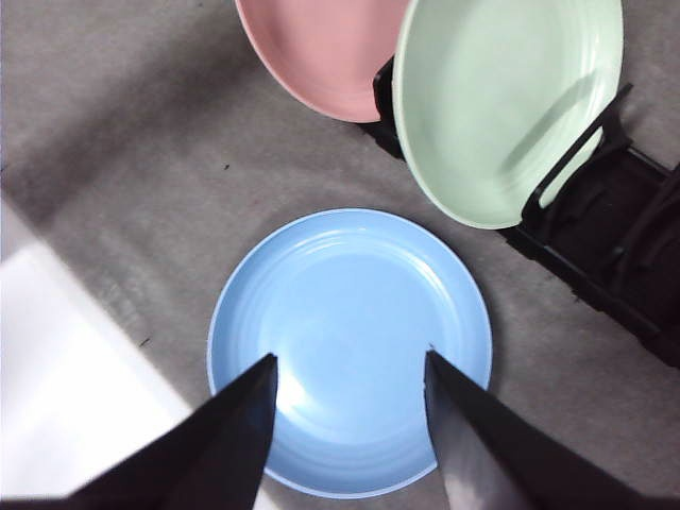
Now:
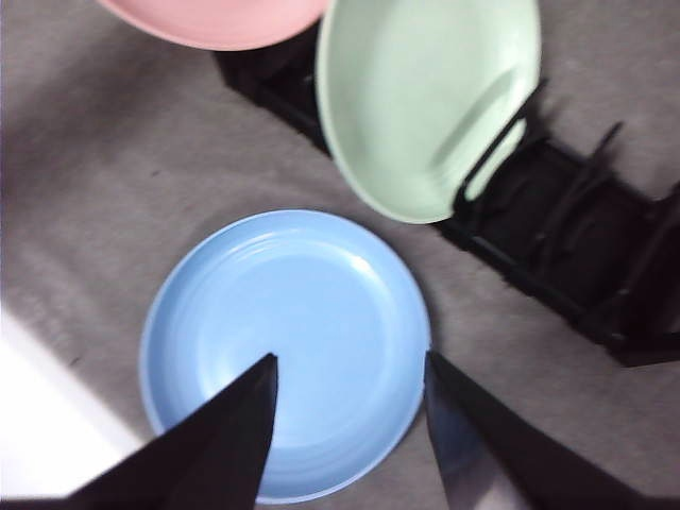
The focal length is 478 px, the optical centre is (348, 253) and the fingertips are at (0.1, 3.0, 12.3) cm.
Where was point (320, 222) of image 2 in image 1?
[383, 222]
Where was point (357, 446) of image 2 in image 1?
[411, 451]
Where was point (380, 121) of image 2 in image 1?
[452, 123]
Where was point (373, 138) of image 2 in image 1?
[443, 140]
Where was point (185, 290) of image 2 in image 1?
[250, 281]
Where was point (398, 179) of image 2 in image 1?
[467, 182]
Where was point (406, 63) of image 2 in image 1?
[481, 64]
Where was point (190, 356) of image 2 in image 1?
[252, 345]
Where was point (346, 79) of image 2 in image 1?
[420, 78]
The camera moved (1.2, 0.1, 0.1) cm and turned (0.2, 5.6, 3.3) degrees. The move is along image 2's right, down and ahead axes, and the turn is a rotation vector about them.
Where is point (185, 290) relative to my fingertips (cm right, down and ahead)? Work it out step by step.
In image 1: (250, 281)
Lens distortion: small
With the camera's turn undone = (250, 281) rotated by (-0.2, -5.6, -3.3) degrees = (202, 291)
Disparity in x = 202 - 185 = 17 px
Pixels from centre = 202 - 348 = -146 px
Depth = (focal length * move right - pixels from centre * move ahead) / disparity = (478 * 1.2 - (-146) * 0.1) / 17 = (573.6 - (-14.6)) / 17 = 588.2 / 17 = 34.6 cm
Right of the camera = (x - centre x) * depth / focal length = (185 - 348) * 34.6 / 478 = -11.8 cm
Down from the camera = (y - centre y) * depth / focal length = (290 - 253) * 34.6 / 478 = 2.7 cm
From the fingertips = (right, down, depth) - fingertips = (-11.8, 2.7, 34.6) - (0.1, 3.0, 12.3) = (-11.9, -0.3, 22.3) cm
Would closing now pinch that exact spot? no
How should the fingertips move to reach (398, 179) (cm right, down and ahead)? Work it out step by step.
In image 1: (467, 182)
Lens distortion: small
With the camera's turn undone = (467, 182) rotated by (-0.2, -5.6, -3.3) degrees = (414, 180)
Disparity in x = 414 - 398 = 16 px
Pixels from centre = 414 - 348 = 66 px
Depth = (focal length * move right - pixels from centre * move ahead) / disparity = (478 * 1.2 - 66 * 0.1) / 16 = (573.6 - 6.6) / 16 = 567 / 16 = 35.4 cm
Right of the camera = (x - centre x) * depth / focal length = (398 - 348) * 35.4 / 478 = 3.7 cm
Down from the camera = (y - centre y) * depth / focal length = (179 - 253) * 35.4 / 478 = -5.5 cm
From the fingertips = (right, down, depth) - fingertips = (3.7, -5.5, 35.4) - (0.1, 3.0, 12.3) = (3.6, -8.5, 23.1) cm
Would closing now pinch that exact spot? no
